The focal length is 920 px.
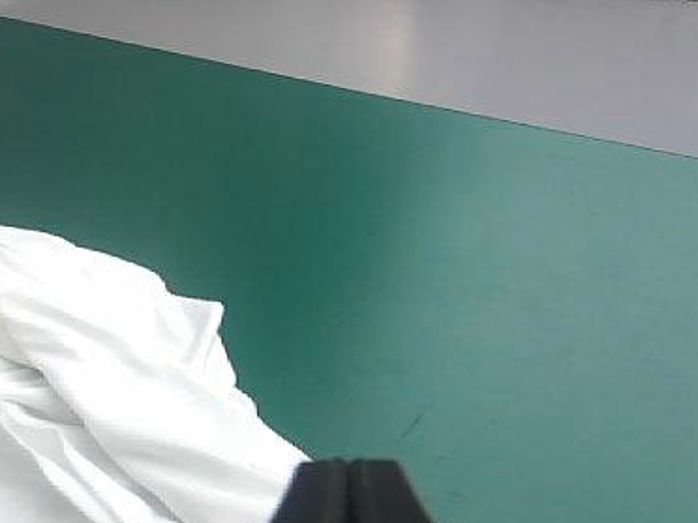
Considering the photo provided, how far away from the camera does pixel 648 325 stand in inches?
20.72

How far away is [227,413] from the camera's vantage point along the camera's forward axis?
39.8 centimetres

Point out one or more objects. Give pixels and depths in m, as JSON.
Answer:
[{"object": "T-shirt", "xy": [17, 385], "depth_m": 0.398}]

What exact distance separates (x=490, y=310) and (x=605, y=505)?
14.9 centimetres

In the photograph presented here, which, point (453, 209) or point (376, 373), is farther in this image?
point (453, 209)

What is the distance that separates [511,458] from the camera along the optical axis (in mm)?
416

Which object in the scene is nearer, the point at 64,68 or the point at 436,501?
the point at 436,501

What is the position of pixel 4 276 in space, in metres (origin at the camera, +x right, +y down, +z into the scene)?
(-0.159, 0.007, 0.426)

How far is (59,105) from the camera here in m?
0.708

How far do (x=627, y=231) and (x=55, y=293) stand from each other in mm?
380

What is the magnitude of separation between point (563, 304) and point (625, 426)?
0.344 ft

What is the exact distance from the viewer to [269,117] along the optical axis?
2.406 feet

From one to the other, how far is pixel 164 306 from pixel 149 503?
0.118m

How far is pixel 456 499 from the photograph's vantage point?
1.281ft

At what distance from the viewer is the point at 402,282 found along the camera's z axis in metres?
0.538

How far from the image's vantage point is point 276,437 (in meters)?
0.399

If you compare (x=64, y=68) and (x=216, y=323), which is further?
(x=64, y=68)

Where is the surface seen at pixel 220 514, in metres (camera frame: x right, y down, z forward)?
(-0.049, 0.097, 0.351)
